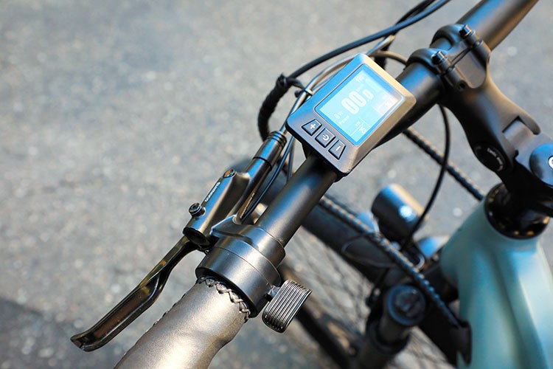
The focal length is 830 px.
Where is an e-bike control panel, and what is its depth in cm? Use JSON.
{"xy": [351, 113], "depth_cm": 51.4}
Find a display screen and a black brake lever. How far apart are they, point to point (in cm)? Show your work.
Display screen: pixel (359, 104), depth ≈ 51.7 cm
Black brake lever: pixel (134, 301), depth ≈ 51.0 cm
Offset in the image plane ≈ 18.4 cm
Depth offset = 51.7 - 51.0 = 0.7 cm
Distance = √(offset in the image plane² + depth offset²) = √(18.4² + 0.7²) = 18.4 cm
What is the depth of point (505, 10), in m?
0.61
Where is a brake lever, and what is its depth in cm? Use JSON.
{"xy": [192, 240], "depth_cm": 51.8}
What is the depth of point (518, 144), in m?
0.59
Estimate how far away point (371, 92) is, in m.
0.52
